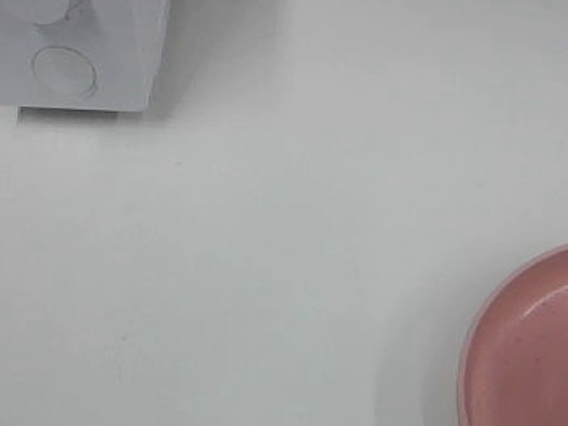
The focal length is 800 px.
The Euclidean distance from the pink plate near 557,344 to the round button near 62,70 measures 31.1 centimetres.
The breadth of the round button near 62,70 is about 3.6 centimetres.
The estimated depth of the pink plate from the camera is 40.4 centimetres.
